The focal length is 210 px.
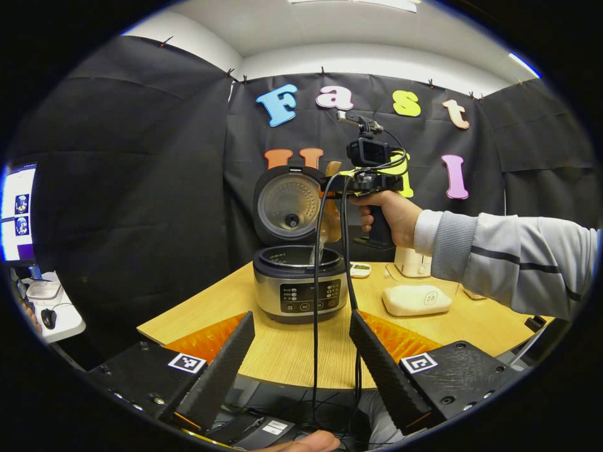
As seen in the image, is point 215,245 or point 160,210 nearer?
point 160,210

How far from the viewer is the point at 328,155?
1.040m

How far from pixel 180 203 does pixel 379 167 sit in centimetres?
91.2

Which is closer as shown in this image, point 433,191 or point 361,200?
point 361,200

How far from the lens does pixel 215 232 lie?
40.94 inches

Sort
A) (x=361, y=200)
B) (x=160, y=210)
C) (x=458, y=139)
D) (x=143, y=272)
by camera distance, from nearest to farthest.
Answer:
1. (x=361, y=200)
2. (x=143, y=272)
3. (x=160, y=210)
4. (x=458, y=139)

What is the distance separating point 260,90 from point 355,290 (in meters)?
1.471

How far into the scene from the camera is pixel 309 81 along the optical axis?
40.25 inches

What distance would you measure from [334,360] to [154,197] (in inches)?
37.27

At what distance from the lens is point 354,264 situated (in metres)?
0.835

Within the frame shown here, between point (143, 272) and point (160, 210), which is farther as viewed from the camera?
point (160, 210)

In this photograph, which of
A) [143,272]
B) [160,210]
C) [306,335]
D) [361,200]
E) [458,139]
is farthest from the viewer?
[458,139]

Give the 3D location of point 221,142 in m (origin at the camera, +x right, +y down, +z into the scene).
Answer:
(-0.496, -0.574, 1.057)

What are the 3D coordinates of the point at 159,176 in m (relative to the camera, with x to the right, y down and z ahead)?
(-0.665, -0.258, 0.735)

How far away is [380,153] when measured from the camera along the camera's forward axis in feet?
0.977

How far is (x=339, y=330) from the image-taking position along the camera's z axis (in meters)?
0.361

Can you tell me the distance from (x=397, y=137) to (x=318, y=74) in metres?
0.759

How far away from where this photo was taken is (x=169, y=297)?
0.756m

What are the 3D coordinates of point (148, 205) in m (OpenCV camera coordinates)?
(-0.683, -0.101, 0.697)

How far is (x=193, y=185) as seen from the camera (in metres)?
0.913

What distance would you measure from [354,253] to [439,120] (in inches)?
44.49

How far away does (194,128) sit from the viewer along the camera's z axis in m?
0.871

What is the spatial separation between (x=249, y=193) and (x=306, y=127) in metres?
0.553
